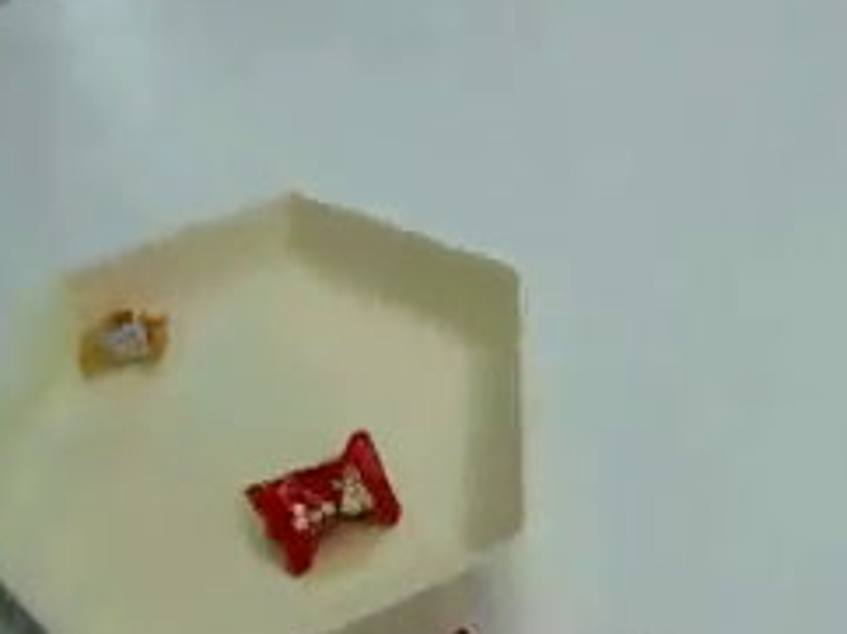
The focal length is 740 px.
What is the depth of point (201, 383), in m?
0.280
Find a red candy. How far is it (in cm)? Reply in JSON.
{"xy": [344, 492], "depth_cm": 22.3}
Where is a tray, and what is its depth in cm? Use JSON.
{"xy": [323, 320], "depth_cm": 30.1}
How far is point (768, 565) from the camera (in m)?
0.221
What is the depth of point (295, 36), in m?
0.559
